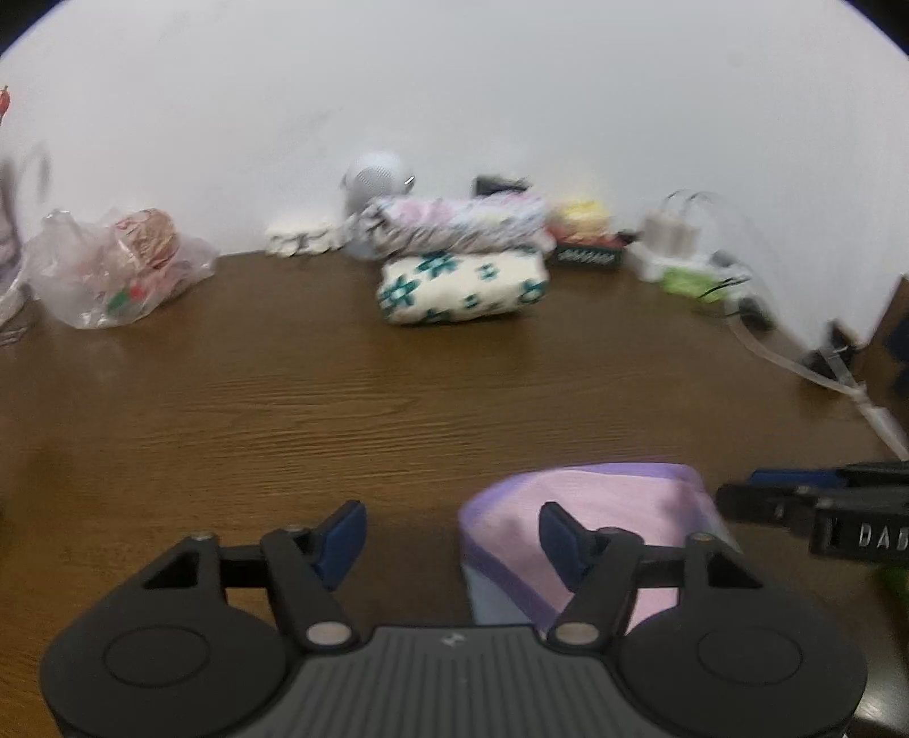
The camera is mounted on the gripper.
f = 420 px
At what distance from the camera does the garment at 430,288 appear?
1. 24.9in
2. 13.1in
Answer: 2. 13.1in
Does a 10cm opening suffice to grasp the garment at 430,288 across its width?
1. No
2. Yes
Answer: 2. Yes
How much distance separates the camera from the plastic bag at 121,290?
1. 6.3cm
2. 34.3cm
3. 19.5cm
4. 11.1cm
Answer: 2. 34.3cm
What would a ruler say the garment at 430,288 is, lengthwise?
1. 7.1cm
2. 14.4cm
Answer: 2. 14.4cm
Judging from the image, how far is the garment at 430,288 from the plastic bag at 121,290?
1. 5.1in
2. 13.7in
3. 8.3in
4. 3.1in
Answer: 2. 13.7in
